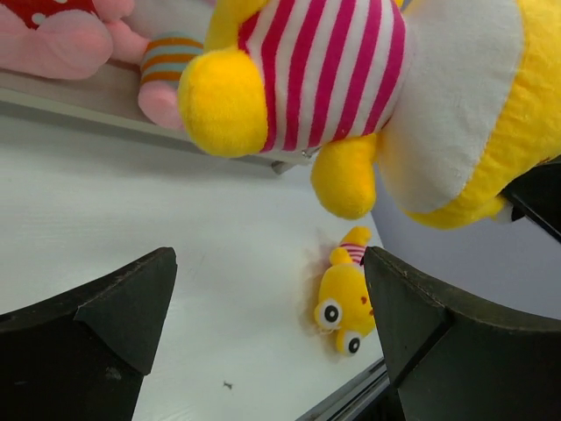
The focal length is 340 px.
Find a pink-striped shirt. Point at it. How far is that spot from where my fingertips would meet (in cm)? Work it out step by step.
Where the fingertips would meet: at (269, 253), depth ~ 14.9 cm
Pink-striped shirt: at (328, 56), depth ~ 12.4 cm
Forward = object depth - fingertip depth = 12.4 - 14.9 = -2.5 cm
Right of the fingertips ~ 2.2 cm
Down from the fingertips ~ -7.4 cm
Straight-line distance = sqrt(forward**2 + right**2 + down**2) = sqrt((-2.5)**2 + 2.2**2 + (-7.4)**2) = 8.1 cm
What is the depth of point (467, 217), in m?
0.152
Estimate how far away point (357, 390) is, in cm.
51.3
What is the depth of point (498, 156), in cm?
13.4
